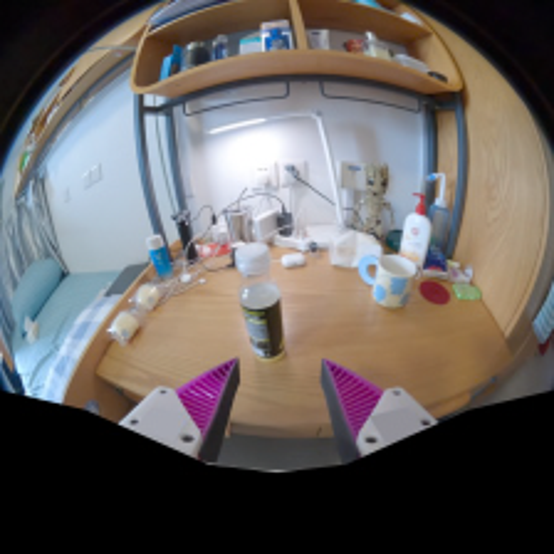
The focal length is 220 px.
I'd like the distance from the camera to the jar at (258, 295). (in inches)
~9.5 in.
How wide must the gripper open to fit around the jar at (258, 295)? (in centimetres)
~4.6 cm.
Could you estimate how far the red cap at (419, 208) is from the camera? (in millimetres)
~426 mm.
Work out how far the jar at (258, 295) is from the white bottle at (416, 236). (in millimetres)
~443 mm.
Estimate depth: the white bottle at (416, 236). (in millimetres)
~454 mm.
